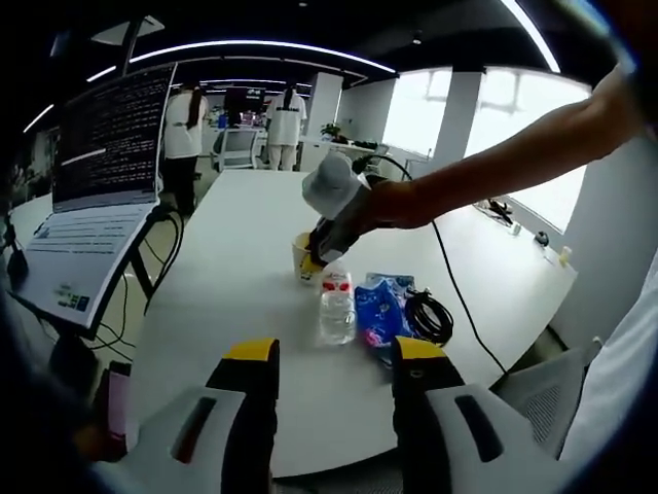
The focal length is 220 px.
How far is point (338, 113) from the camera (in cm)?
575.9
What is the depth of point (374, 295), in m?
0.37
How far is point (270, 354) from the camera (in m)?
0.09
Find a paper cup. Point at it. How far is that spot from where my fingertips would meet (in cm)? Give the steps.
Where the fingertips would meet: at (331, 328), depth ≈ 12.4 cm
Paper cup: at (306, 277), depth ≈ 38.5 cm
Forward = object depth - fingertip depth = 38.5 - 12.4 = 26.1 cm
Right of the fingertips ≈ -4.9 cm
Down from the fingertips ≈ 0.7 cm
Total distance = √(forward² + right² + down²) = √(26.1² + (-4.9)² + 0.7²) = 26.6 cm
